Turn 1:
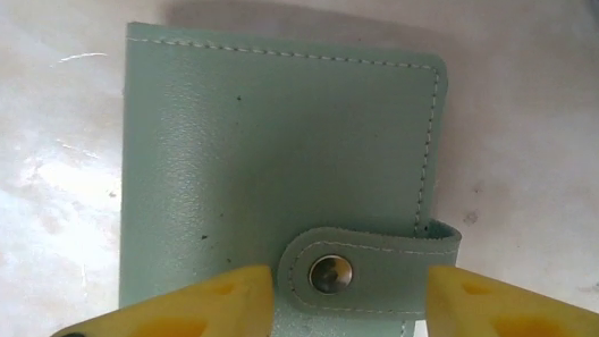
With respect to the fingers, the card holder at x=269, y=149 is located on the left.
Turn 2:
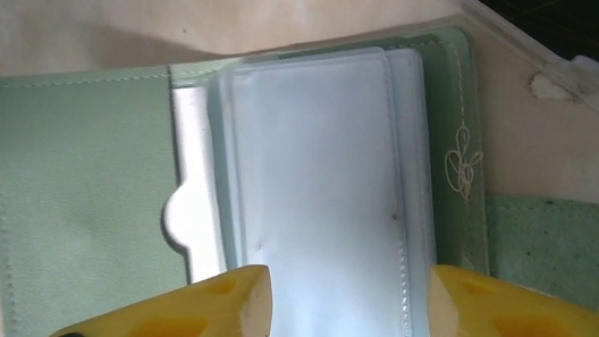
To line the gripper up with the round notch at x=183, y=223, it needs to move 57 mm left.
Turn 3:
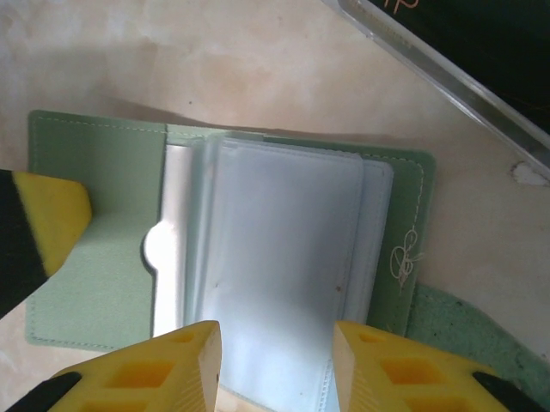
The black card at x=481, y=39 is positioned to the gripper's right.
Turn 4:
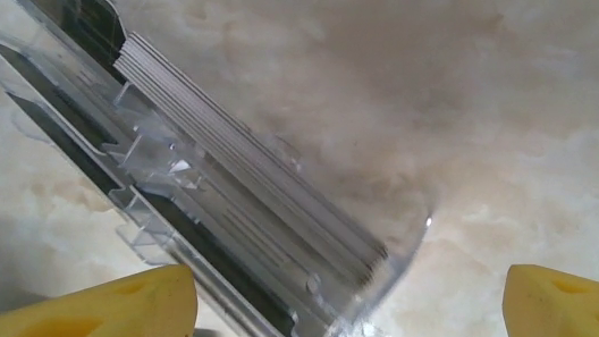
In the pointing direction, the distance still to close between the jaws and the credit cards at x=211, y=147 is 25 mm.
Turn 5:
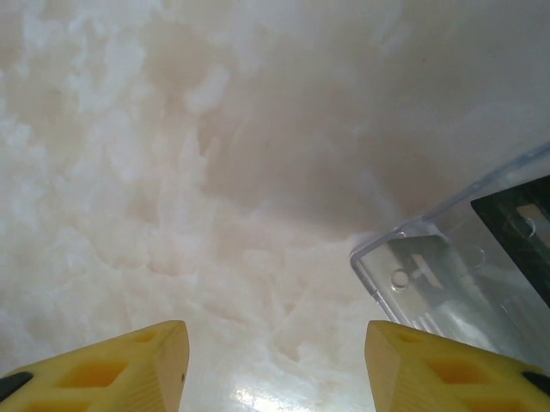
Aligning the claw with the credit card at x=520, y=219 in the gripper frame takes 82 mm right and 20 mm up.
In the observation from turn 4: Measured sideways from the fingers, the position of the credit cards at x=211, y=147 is 33 mm left.
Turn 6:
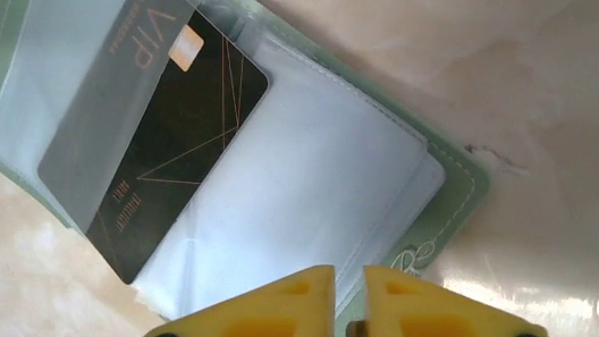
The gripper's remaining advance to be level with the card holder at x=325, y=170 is 37 mm.
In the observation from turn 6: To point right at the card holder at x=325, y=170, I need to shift 6 mm left and 5 mm up.
